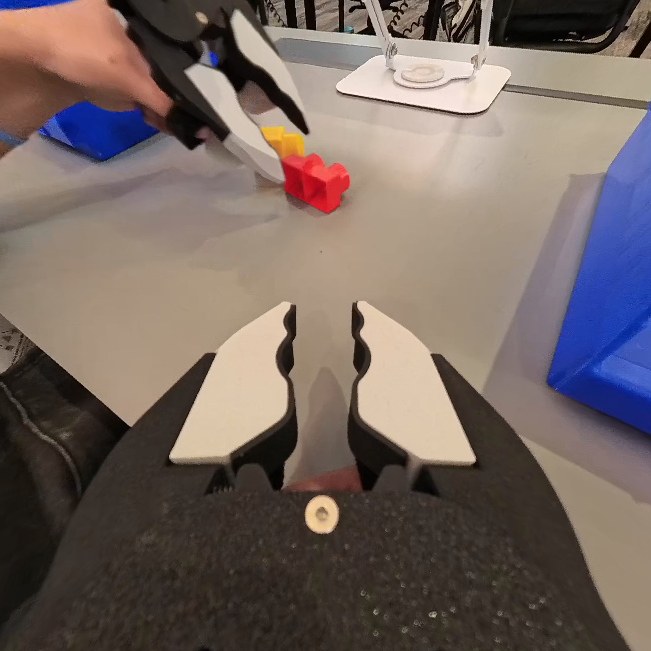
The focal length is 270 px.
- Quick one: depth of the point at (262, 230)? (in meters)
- ~0.262 meters
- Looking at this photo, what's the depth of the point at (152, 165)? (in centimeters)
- ~33.9 centimeters
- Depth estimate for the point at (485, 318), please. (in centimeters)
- ~19.5 centimeters
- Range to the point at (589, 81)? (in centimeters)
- ~38.2 centimeters
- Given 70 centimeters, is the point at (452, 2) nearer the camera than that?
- no
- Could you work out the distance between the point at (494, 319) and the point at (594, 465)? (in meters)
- ~0.095 meters
